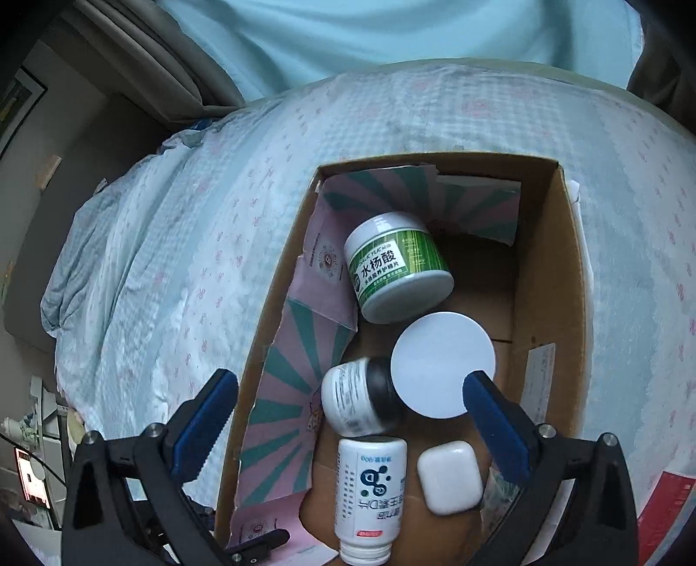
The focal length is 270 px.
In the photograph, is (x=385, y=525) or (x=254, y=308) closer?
(x=385, y=525)

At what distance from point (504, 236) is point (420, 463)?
7.09 inches

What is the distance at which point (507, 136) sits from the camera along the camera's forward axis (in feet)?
0.743

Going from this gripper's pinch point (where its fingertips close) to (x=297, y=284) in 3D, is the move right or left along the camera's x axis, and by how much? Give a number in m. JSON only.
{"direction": "left", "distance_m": 0.032}

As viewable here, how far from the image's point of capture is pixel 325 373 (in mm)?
200

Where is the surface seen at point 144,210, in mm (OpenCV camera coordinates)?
(-558, -237, 548)

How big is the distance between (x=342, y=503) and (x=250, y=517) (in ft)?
0.225

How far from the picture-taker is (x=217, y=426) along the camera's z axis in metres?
0.081

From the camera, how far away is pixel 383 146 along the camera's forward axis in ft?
0.957

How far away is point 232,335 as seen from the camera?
0.294 meters

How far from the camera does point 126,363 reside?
1.329 feet

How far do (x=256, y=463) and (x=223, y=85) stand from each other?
1.109 m

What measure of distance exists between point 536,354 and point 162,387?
1.505 feet

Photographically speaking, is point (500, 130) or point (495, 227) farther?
point (500, 130)

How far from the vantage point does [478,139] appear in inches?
9.44

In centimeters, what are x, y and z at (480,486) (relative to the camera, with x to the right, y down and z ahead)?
(9.2, 13.2, 13.4)

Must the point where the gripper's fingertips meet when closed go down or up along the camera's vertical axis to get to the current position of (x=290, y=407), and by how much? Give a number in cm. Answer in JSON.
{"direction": "down", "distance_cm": 4.0}

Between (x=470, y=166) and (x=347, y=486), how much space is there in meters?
0.216

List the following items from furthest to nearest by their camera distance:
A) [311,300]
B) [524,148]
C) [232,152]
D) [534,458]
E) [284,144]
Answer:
[232,152]
[284,144]
[524,148]
[311,300]
[534,458]

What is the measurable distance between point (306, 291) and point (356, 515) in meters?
0.154

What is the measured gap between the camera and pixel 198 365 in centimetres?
30.2

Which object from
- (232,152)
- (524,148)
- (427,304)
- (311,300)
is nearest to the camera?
(311,300)

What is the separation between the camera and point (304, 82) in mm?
680

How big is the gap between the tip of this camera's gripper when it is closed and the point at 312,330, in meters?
0.055

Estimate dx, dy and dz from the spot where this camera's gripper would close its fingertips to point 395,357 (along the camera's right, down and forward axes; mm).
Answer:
(29, 3, 38)

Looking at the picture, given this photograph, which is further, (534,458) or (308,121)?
(308,121)

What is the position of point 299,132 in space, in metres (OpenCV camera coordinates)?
(-0.082, -0.279, 0.389)
